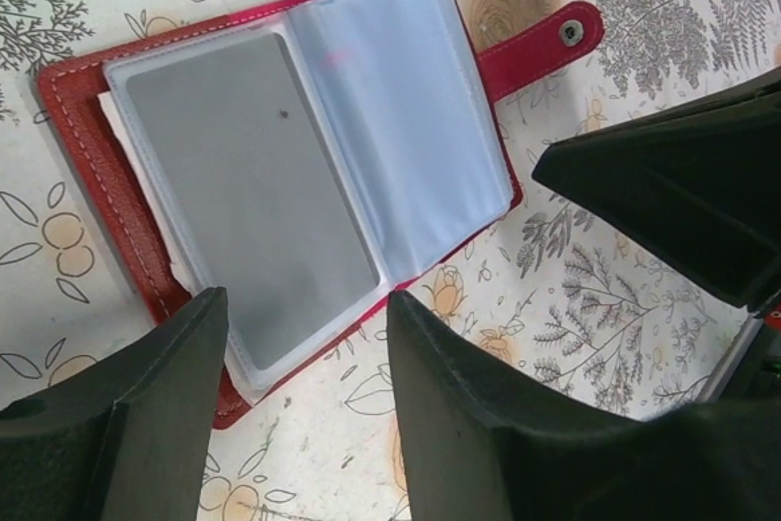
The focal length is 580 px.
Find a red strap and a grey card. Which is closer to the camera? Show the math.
Red strap: pixel (532, 54), depth ≈ 23.2 cm
Grey card: pixel (224, 114), depth ≈ 15.8 cm
Depths: 15.8 < 23.2
Closer to the camera: grey card
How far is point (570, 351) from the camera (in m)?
0.26
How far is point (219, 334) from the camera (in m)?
0.13
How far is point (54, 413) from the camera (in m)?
0.07
